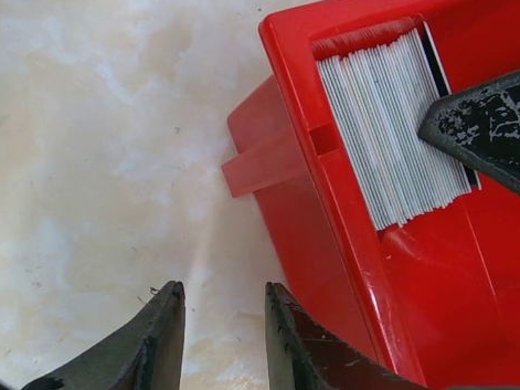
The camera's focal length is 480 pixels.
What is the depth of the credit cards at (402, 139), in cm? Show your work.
True span ≈ 5.2 cm
Endpoints: (371, 48), (427, 210)
Span in pixels = √((427 - 371)² + (210 - 48)²) = 171 px
Depth = focal length × true span / span in pixels = 480 × 5.2 / 171 = 14.6 cm
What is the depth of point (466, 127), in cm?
13.3
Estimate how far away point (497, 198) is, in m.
0.209
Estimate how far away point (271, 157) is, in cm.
15.2
